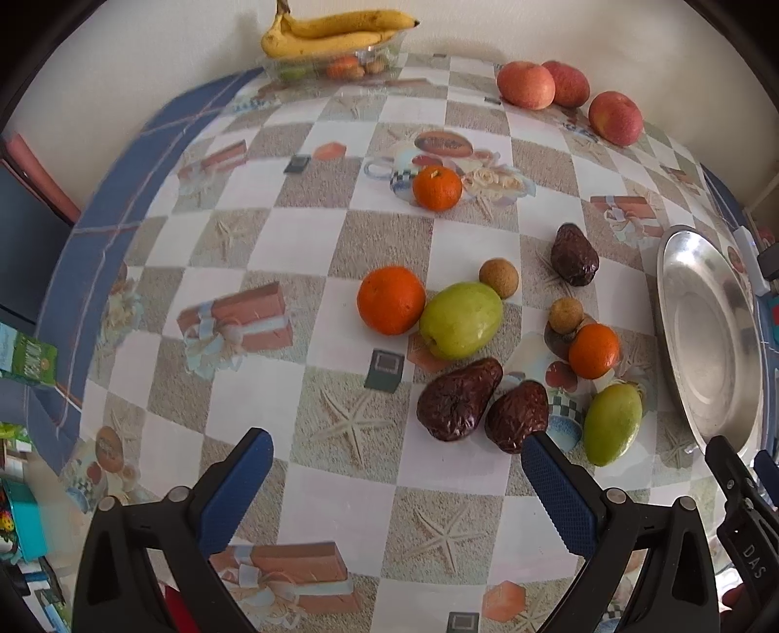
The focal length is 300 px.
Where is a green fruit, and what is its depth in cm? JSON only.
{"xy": [461, 319], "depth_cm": 14.8}
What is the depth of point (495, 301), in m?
0.156
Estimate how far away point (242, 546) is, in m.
0.144
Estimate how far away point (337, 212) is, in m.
0.211
